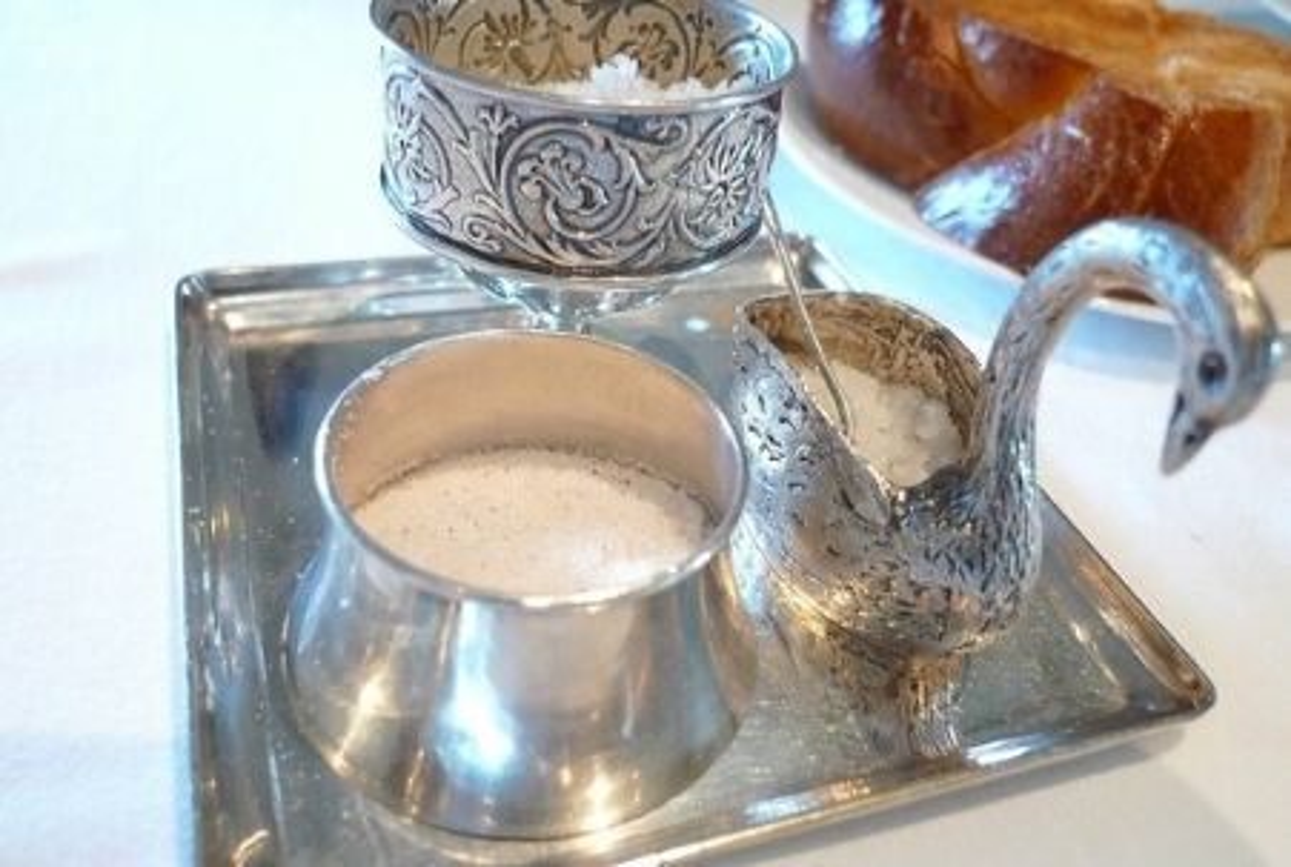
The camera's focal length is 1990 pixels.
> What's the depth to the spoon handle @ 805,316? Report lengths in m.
0.246
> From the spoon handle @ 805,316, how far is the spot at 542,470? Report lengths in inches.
1.5
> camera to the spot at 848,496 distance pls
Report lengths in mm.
225
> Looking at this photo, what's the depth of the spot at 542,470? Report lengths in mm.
236
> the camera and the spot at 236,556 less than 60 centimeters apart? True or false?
True
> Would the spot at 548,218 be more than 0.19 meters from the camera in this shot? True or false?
True
